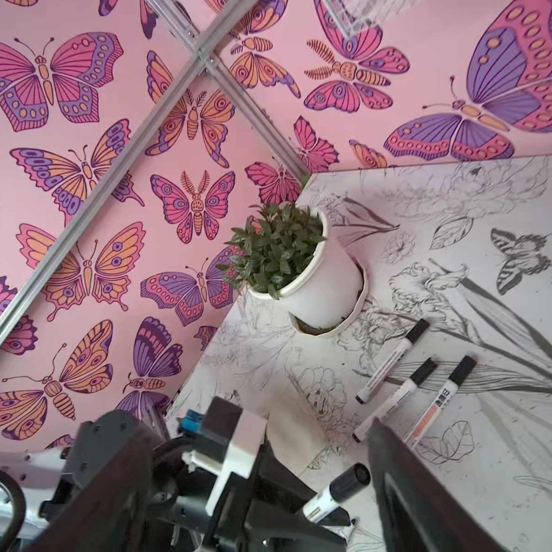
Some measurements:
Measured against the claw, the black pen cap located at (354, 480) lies right.
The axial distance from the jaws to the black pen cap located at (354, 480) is 6.1 cm.
